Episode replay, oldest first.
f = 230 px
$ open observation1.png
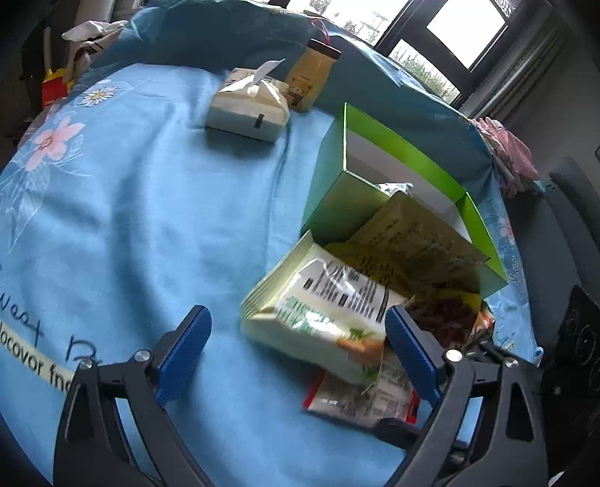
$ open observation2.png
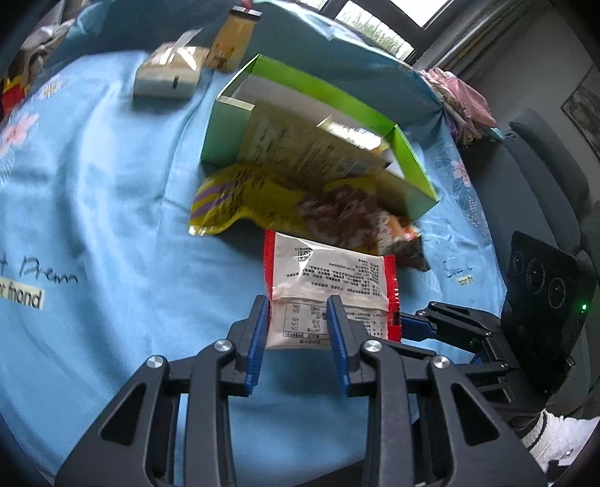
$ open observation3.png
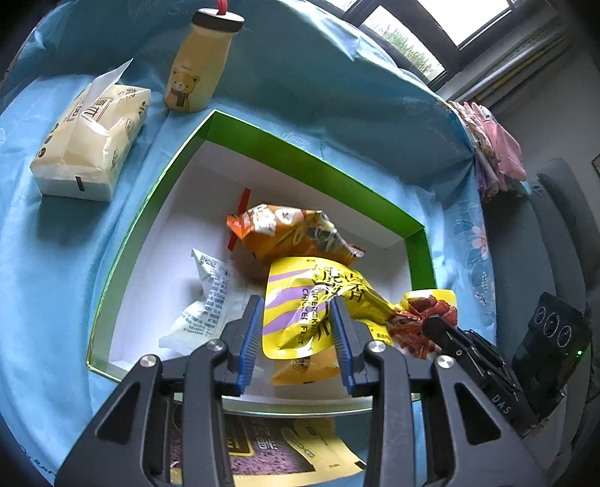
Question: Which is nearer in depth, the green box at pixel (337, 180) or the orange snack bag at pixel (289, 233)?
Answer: the orange snack bag

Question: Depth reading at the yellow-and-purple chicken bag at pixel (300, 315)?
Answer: 12.3cm

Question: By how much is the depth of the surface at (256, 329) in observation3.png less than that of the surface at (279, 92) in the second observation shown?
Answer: 21.6cm

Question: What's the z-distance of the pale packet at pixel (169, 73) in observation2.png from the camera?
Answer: 19.2cm

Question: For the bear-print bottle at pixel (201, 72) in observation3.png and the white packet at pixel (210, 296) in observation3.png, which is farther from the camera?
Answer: the bear-print bottle

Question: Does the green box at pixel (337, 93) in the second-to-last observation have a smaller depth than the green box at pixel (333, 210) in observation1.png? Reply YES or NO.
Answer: NO

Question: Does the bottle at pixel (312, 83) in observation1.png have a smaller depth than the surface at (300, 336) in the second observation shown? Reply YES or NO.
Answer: NO

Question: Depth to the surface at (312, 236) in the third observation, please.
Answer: 14.6cm

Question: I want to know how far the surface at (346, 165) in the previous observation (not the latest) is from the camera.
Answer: 19.0cm

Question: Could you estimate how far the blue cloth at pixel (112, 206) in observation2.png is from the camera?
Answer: 13.1cm

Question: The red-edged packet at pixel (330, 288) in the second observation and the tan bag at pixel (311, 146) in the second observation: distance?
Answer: 11.4cm

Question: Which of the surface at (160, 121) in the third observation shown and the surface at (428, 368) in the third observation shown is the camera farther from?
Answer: the surface at (160, 121) in the third observation shown

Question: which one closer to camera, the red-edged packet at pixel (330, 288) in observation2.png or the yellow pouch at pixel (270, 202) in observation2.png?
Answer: the red-edged packet

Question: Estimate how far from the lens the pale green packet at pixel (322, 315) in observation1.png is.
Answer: 12.9cm

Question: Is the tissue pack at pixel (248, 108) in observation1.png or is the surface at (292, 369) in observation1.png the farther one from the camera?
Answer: the tissue pack at pixel (248, 108) in observation1.png

